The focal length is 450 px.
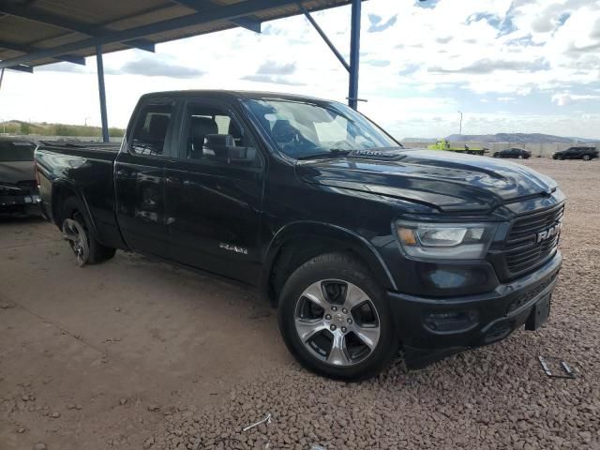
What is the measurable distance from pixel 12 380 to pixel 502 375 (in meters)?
3.29

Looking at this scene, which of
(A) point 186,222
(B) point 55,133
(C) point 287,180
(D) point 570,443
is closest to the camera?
(D) point 570,443

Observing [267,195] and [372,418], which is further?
[267,195]

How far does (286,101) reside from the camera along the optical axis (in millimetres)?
3971

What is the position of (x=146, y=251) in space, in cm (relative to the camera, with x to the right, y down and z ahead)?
(-150, 26, 440)

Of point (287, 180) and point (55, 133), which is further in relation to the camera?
point (55, 133)

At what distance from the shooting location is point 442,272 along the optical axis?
249cm

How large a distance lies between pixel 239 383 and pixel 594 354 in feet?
8.63

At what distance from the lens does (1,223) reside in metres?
7.91

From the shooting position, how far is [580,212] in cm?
937

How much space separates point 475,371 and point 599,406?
0.72 metres

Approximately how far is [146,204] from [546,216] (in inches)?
129

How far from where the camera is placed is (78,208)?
5.12 meters

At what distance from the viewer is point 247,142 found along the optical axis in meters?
3.44

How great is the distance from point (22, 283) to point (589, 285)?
6.03 m

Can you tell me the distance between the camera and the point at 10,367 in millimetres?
3119

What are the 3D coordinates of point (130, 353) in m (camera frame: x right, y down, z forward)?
(-1.27, 0.97, 3.36)

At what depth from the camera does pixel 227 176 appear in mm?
3469

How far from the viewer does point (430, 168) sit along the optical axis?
9.63ft

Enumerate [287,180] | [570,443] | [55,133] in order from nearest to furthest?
[570,443], [287,180], [55,133]

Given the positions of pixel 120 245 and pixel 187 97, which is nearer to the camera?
pixel 187 97

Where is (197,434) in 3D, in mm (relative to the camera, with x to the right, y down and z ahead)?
(-565, 1153, 2471)

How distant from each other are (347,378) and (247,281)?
1076 mm
